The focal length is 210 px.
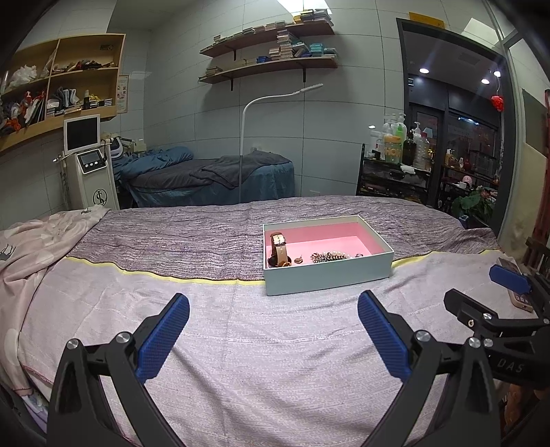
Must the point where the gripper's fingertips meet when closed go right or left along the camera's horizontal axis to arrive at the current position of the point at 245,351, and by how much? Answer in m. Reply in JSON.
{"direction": "left", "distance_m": 0.032}

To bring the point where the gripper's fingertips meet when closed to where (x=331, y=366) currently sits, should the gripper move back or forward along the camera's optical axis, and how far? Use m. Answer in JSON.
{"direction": "forward", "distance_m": 0.053}

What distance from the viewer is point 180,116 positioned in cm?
196.3

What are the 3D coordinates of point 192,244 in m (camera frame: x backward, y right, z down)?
(-0.438, -0.179, 0.027)

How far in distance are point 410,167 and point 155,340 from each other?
0.991 metres

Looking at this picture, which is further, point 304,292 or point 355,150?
point 355,150

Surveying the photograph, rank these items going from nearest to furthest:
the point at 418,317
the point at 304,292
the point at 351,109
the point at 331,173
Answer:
the point at 418,317 → the point at 304,292 → the point at 351,109 → the point at 331,173

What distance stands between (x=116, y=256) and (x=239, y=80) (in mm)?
1802

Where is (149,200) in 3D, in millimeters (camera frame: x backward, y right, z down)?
(-1437, -979, -256)

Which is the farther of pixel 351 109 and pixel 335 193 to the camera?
pixel 335 193

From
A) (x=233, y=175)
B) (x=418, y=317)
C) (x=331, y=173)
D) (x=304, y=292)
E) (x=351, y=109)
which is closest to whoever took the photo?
(x=418, y=317)

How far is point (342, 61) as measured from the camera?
1.089m

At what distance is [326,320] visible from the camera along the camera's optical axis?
0.811 feet

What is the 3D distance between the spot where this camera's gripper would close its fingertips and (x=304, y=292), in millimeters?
187

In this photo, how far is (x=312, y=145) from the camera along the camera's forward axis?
148.4cm

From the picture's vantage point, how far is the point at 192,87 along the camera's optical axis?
1740 millimetres

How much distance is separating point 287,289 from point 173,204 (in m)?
1.248

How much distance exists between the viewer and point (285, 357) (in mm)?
202

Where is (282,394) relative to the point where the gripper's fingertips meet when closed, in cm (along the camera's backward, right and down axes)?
(-3.1, 0.8, 12.3)

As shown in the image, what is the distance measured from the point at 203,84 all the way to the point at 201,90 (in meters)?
0.065

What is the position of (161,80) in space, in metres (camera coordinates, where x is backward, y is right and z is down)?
(-1.888, -1.460, -1.968)

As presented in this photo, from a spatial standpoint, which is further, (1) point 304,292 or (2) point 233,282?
(2) point 233,282

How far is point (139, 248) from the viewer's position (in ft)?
1.396

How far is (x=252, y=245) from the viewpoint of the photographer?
1.429ft

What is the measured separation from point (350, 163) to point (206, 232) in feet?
4.160

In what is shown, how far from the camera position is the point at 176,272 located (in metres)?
0.360

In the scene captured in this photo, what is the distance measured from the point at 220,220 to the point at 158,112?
2559 mm
